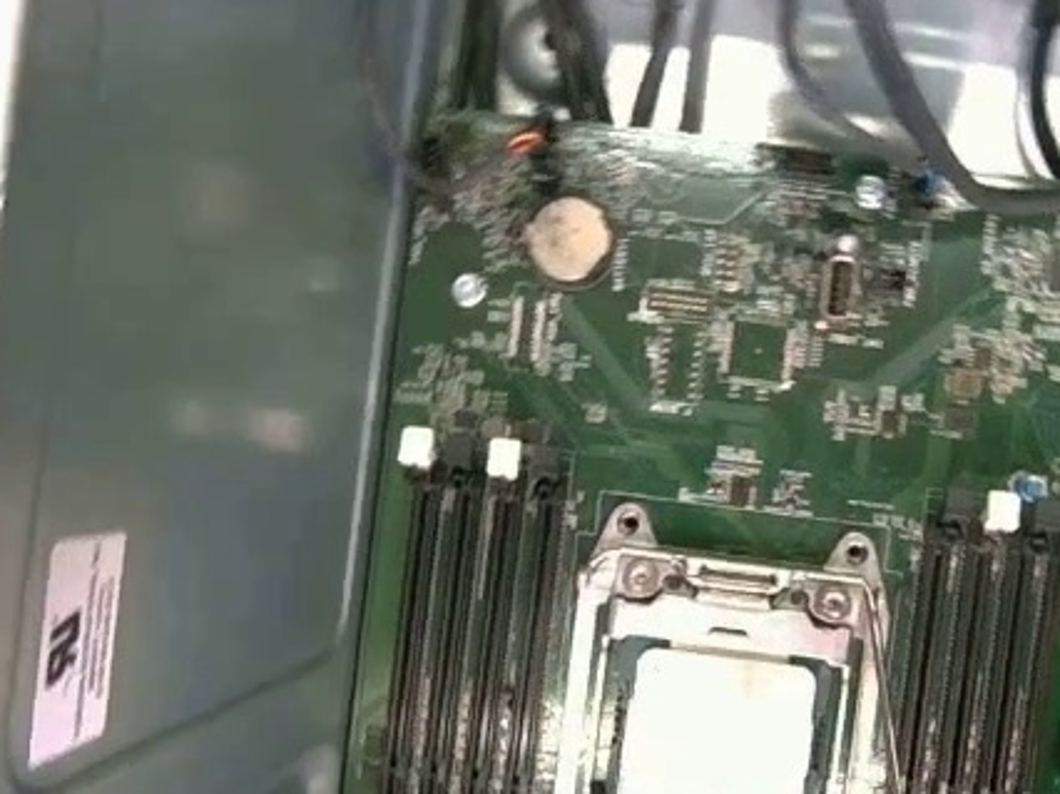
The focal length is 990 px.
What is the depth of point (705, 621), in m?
0.234
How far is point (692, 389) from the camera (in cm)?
24.2
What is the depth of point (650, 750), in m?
0.234
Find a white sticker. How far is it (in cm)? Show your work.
Location: (85, 566)
Endpoints: (64, 756), (89, 536)
Size in pixels = √((89 - 64)² + (756 - 536)²) = 221 px
Physical size ≈ 3.1 cm
Depth = focal length × physical size / size in pixels = 990 × 3.1 / 221 = 13.9 cm
